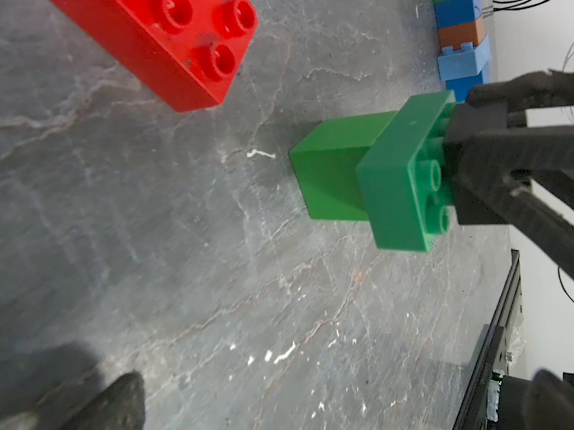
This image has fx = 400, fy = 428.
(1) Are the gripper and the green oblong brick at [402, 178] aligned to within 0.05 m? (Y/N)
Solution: Y
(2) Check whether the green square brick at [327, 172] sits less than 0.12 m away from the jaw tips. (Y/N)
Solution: Y
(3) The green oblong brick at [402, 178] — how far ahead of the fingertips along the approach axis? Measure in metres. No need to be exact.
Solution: 0.05 m more.
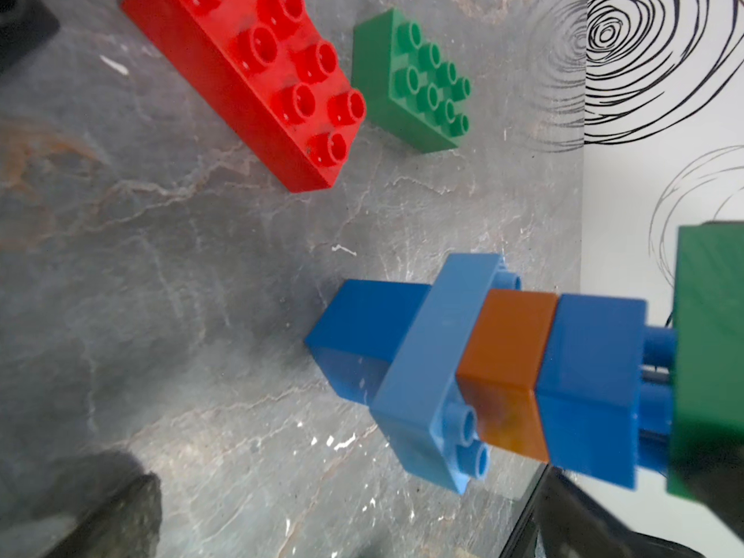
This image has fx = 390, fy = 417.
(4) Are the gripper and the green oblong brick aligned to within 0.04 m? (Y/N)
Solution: N
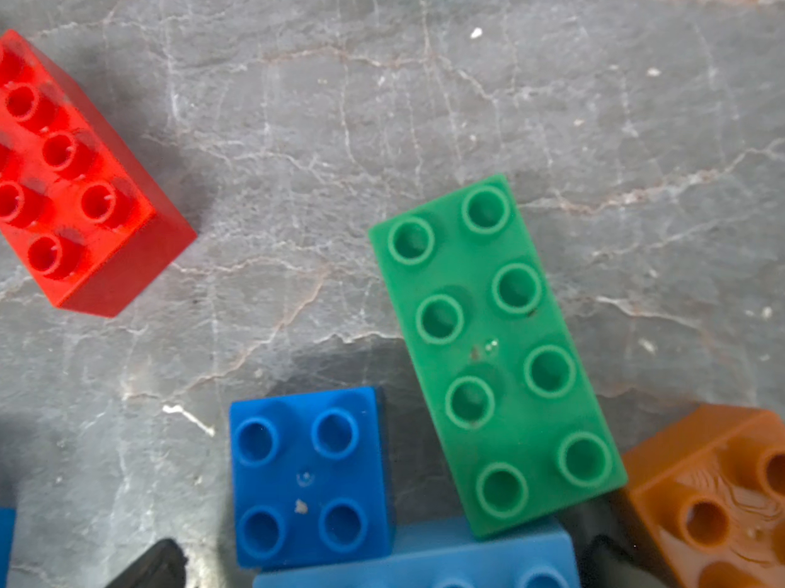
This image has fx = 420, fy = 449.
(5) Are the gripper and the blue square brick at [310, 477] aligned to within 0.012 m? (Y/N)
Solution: N
